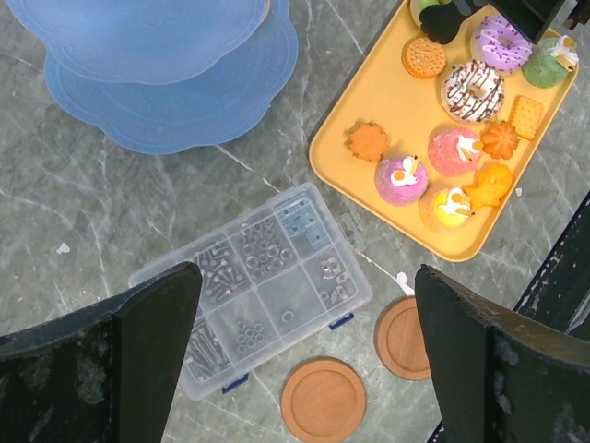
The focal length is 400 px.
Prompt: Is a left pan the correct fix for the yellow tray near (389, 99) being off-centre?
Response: no

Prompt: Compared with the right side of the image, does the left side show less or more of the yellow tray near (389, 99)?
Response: less

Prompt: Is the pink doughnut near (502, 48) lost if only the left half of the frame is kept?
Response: yes

